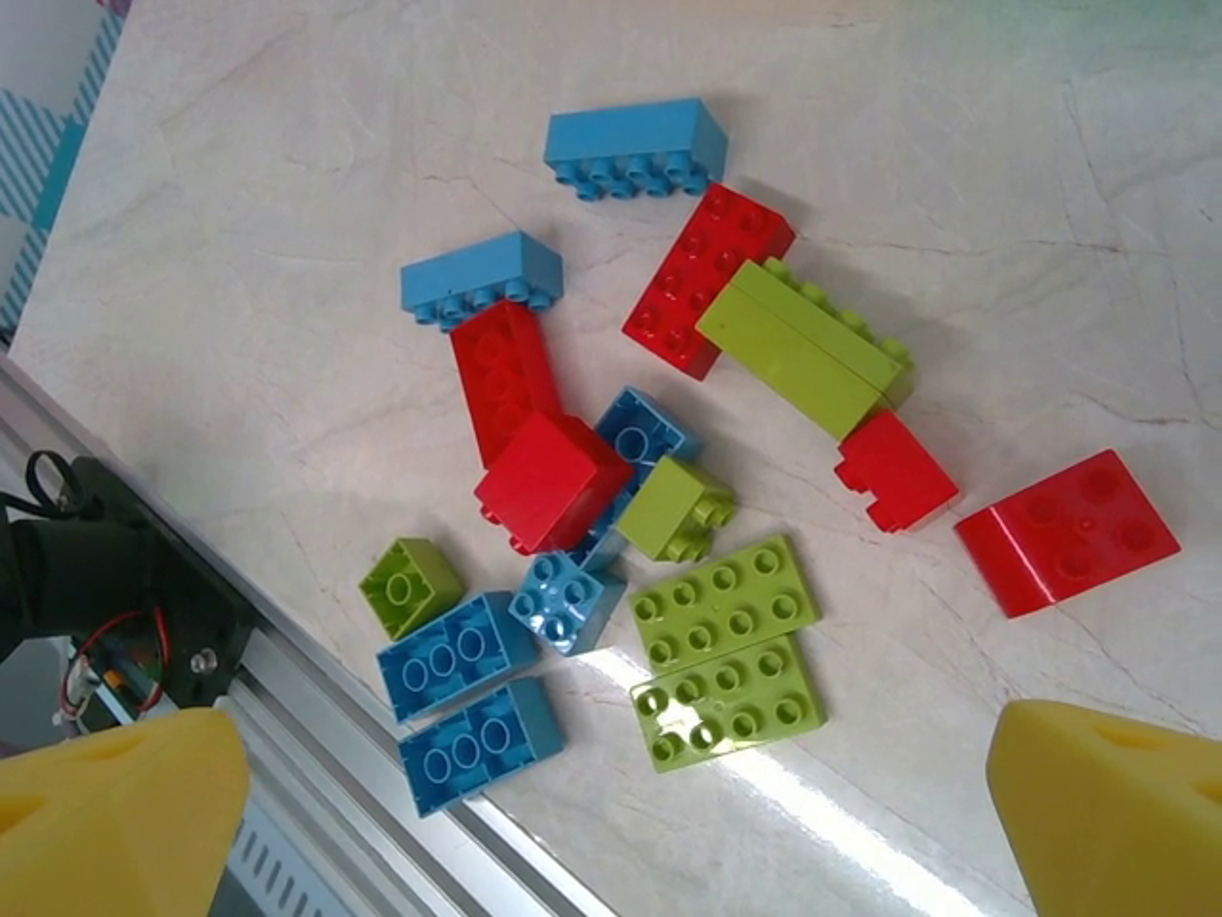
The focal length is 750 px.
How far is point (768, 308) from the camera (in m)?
0.243
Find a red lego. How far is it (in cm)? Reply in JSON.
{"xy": [1083, 526], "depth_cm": 20.6}
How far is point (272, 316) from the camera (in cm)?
41.1
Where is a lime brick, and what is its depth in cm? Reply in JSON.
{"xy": [749, 698], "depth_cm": 25.4}
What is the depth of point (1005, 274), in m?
0.239
